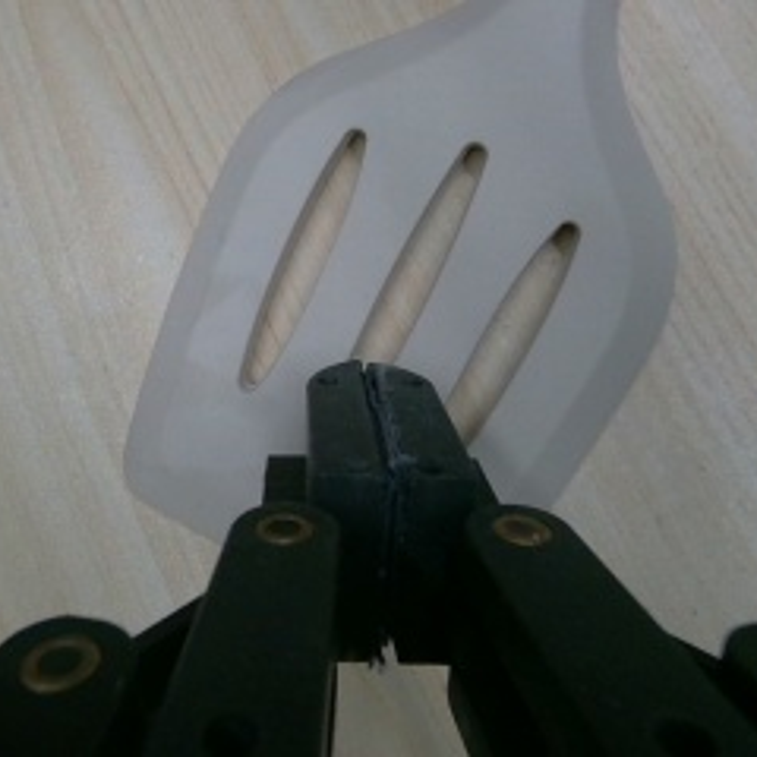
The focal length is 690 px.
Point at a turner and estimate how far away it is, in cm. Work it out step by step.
Location: (462, 121)
Edge pixels: (178, 285), (674, 237)
Apparent size = √((674 - 178)² + (285 - 237)²) = 498 px
True size ≈ 8.5 cm
Depth = focal length × true size / apparent size = 690 × 8.5 / 498 = 11.8 cm
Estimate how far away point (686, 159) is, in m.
0.115
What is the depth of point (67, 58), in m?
0.131
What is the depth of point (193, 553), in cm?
11.8
